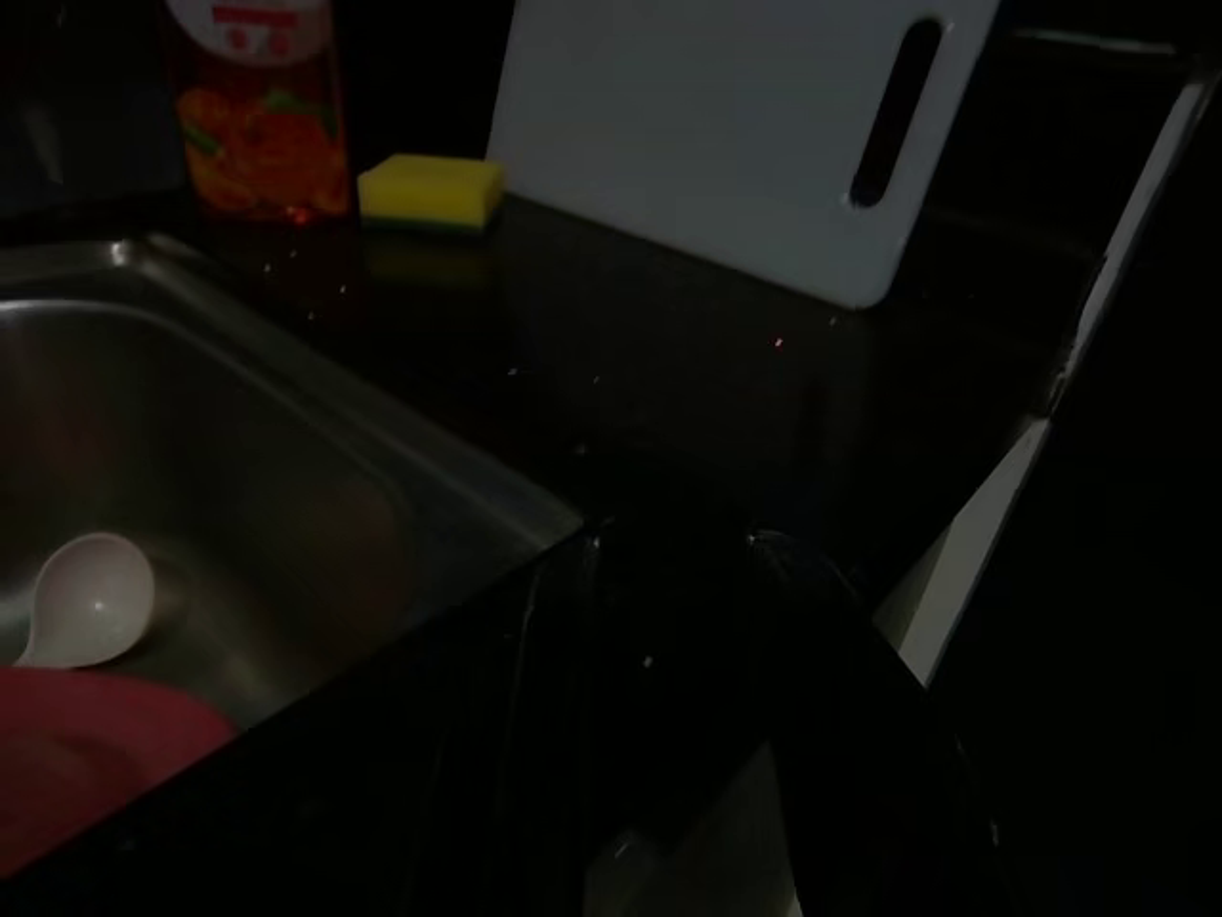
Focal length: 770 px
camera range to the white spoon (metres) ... 0.44
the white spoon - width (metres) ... 0.06
